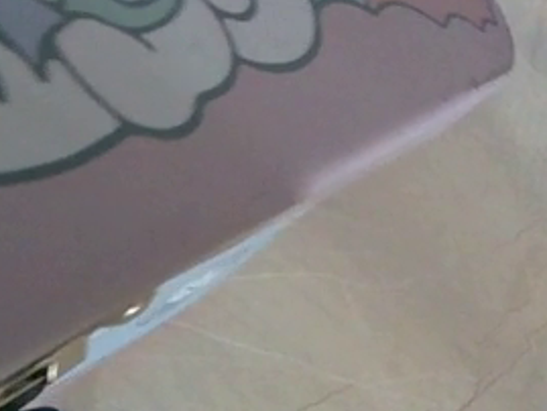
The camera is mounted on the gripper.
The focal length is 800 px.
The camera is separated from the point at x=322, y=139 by 73 mm.
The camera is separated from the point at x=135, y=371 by 135 mm.
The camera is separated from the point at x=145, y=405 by 133 mm.
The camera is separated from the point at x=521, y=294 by 233 mm.
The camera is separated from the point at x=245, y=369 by 151 mm.
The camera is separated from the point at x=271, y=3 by 78 mm.
